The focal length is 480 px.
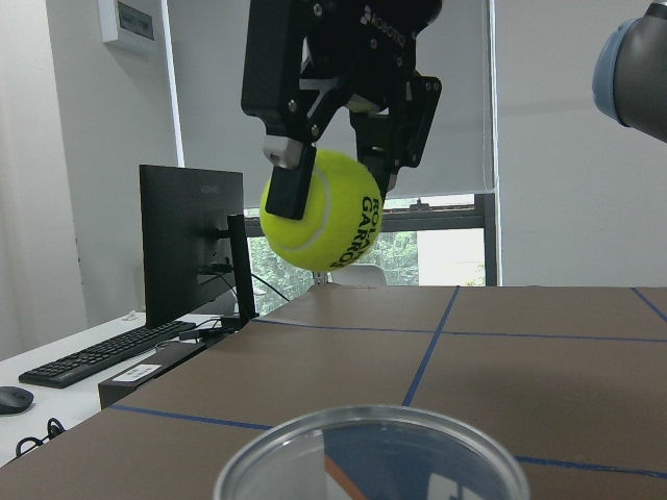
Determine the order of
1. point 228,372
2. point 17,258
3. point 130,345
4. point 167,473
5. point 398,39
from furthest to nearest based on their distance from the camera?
point 17,258
point 130,345
point 228,372
point 167,473
point 398,39

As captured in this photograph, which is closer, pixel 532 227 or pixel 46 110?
pixel 46 110

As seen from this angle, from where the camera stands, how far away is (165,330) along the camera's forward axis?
132.1 cm

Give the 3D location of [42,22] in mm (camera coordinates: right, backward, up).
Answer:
(-1188, -1960, 937)

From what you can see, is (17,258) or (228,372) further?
(17,258)

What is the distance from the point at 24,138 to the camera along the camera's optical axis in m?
2.056

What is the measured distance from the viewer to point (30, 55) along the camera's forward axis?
6.552 ft

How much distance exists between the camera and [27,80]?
79.37 inches

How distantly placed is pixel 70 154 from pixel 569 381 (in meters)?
2.079

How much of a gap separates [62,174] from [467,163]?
1.821 m

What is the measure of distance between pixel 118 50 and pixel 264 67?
2.476m

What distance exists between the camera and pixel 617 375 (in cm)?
66.9

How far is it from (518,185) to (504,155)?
155 mm

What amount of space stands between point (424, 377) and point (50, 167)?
1.958 meters

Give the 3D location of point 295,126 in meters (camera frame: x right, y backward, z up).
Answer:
(-0.019, -0.238, 0.062)

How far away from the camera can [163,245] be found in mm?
955

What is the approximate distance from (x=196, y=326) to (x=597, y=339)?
3.246ft

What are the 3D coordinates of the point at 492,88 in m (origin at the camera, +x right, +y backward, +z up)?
(0.741, -2.257, 0.765)

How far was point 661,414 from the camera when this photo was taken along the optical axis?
0.556 meters

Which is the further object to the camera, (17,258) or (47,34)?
(17,258)

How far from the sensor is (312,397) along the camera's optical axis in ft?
2.156

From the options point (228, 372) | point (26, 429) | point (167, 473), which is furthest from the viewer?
point (26, 429)

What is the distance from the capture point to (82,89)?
6.945 ft
